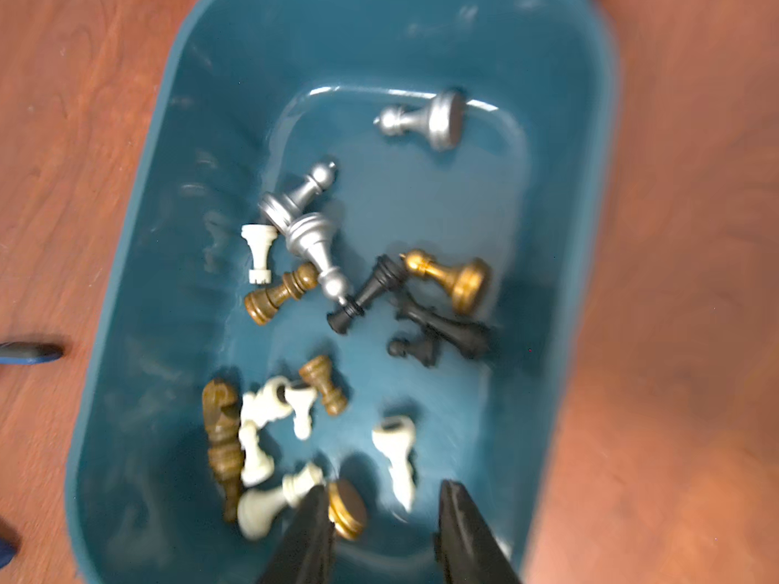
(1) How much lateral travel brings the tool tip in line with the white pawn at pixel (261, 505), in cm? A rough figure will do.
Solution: Left 6 centimeters
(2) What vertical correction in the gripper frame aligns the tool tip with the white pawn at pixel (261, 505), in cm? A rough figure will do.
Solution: Down 8 centimeters
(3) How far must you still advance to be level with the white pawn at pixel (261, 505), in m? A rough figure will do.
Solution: ~0.06 meters
